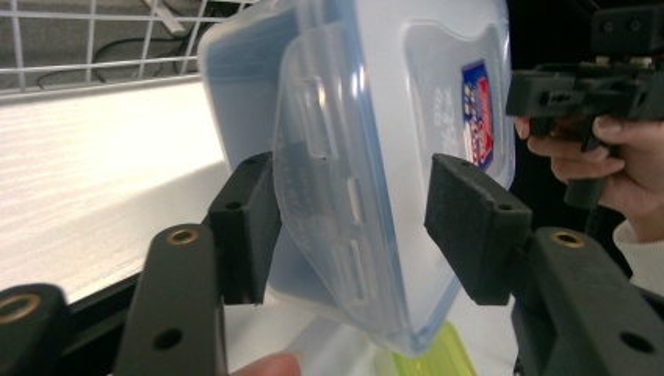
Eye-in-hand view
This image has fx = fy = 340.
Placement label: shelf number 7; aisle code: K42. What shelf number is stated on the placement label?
Shelf number 7.
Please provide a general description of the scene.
Two black gripper jaws are positioned on either side of a translucent plastic container above a pale surface. A hand is visible at the right holding a black device, and a white wire grid appears at the upper left.
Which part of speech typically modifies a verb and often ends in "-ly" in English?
An adverb typically modifies a verb and often ends in "-ly" in English.
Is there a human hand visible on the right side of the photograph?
Yes, a human hand is visible on the right side.
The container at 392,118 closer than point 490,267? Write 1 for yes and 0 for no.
0
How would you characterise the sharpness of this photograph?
The image is somewhat soft and grainy rather than crisply focused.
